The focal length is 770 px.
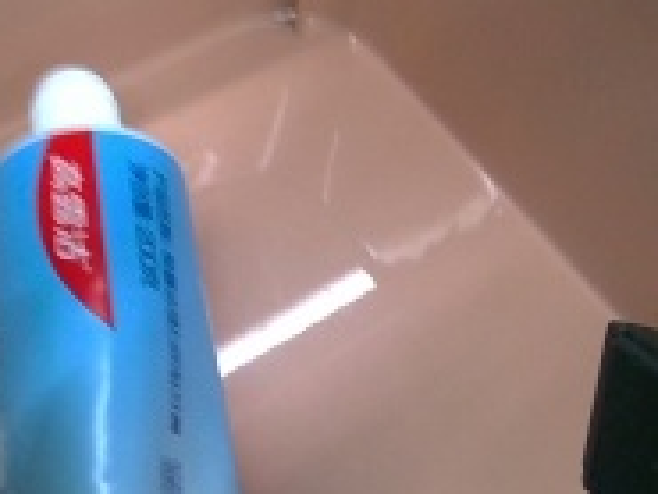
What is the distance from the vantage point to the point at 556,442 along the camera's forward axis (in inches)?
6.31

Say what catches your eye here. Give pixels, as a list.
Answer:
- pink bin (535, 47)
- blue toothpaste tube (115, 435)

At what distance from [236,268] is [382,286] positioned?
1.26 inches

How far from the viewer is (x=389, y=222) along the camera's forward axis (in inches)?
7.07

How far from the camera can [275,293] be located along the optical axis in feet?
0.55

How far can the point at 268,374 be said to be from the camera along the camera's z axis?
15.8 centimetres

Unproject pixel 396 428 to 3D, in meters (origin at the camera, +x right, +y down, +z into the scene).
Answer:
(0.013, 0.037, 0.157)

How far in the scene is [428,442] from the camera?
15.6 cm

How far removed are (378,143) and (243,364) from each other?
0.06 meters

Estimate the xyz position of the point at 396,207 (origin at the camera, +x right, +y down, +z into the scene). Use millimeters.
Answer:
(15, -9, 182)

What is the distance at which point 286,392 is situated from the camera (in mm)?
157

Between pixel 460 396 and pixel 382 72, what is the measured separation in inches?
3.30

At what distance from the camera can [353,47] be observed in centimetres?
20.1

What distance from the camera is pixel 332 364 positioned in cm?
16.1

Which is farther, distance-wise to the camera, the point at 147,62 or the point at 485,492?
the point at 147,62

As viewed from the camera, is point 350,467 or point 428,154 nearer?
point 350,467

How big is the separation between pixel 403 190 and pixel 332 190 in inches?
0.65
